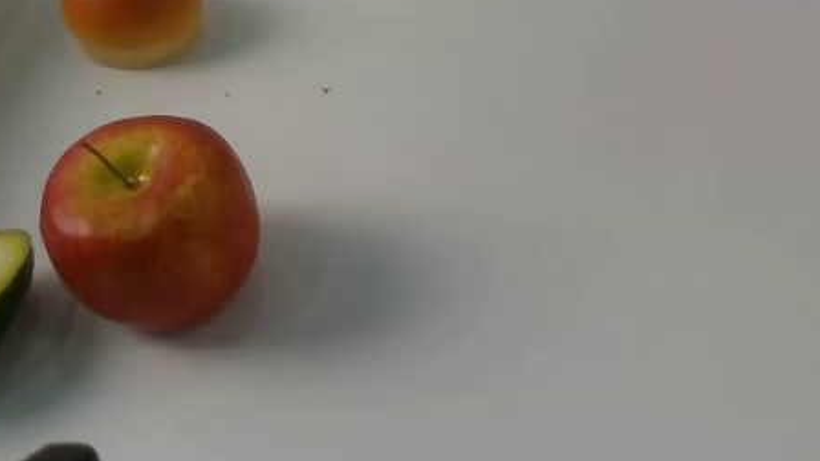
1. What's the depth of the apple in this frame? Roughly is fine.
~401 mm
2. Looking at the picture, what's the actual width of the apple? Roughly is fine.
~75 mm
